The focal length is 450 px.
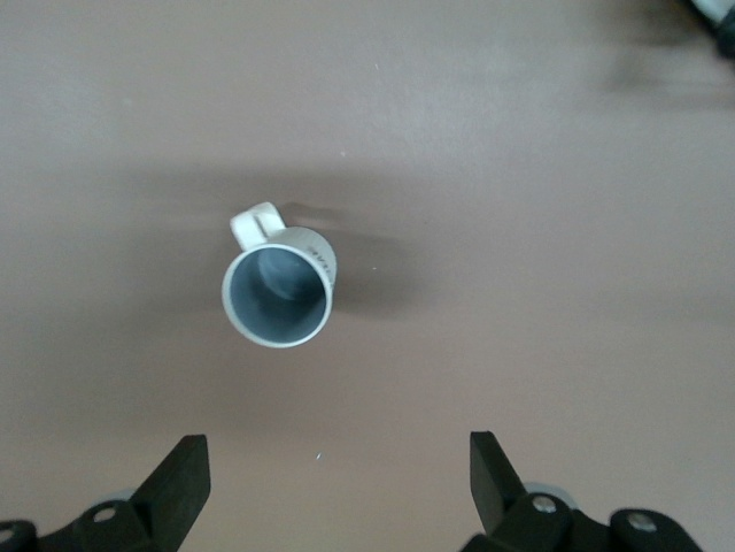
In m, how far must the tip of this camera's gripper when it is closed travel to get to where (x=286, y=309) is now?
0.259

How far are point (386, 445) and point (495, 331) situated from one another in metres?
0.174

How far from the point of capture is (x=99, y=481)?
508 millimetres

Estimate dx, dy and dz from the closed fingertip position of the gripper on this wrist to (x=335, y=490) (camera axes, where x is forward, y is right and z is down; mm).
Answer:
(343, -29, 184)

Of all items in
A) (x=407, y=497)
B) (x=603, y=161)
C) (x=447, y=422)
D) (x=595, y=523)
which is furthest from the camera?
(x=407, y=497)

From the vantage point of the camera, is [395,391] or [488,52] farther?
[395,391]

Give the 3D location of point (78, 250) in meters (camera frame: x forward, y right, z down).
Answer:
(0.428, -0.283, -0.027)

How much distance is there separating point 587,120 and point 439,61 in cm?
13.9

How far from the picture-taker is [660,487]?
49.8 cm

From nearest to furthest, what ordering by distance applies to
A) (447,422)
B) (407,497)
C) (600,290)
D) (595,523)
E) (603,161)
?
(595,523)
(603,161)
(600,290)
(447,422)
(407,497)

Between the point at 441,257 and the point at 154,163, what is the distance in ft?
0.913

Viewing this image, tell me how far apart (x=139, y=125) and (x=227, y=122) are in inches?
3.14

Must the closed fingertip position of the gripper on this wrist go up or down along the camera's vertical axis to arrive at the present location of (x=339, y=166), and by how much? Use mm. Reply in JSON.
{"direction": "up", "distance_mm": 160}

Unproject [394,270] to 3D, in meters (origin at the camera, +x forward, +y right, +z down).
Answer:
(0.429, 0.023, -0.007)

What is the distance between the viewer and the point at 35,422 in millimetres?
486

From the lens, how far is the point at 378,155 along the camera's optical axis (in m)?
0.397

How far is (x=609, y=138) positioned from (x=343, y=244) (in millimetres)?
255

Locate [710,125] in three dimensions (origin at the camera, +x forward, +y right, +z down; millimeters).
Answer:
(385, 297, -133)

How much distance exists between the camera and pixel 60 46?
1.230 feet

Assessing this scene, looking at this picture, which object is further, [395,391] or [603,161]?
[395,391]

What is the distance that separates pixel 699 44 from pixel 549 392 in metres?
0.340

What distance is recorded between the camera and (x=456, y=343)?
450 mm

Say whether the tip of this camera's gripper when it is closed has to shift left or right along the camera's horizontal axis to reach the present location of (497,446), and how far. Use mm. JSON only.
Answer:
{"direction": "right", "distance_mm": 50}

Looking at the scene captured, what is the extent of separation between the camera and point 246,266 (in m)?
0.374

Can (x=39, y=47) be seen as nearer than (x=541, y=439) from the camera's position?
Yes

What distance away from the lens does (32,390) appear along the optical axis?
47.4 centimetres

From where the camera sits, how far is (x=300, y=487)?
0.506 metres
